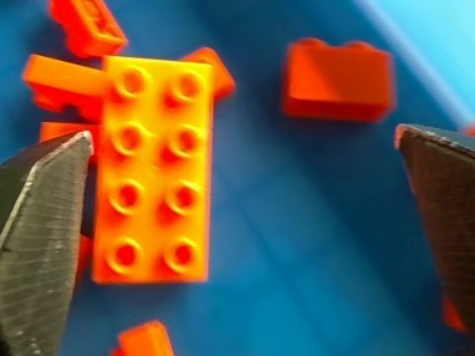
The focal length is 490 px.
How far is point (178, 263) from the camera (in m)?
0.13
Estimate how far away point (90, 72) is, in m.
0.15
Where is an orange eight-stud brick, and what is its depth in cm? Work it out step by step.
Position in the image: (153, 169)
Opposite edges: (149, 283), (157, 59)
Size in the image = sqrt((157 - 149)^2 + (283 - 59)^2) = 224 px
Real size ≈ 6.3 cm
Distance = focal length * real size / size in the image = 490 * 6.3 / 224 = 13.8 cm
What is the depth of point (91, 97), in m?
0.15
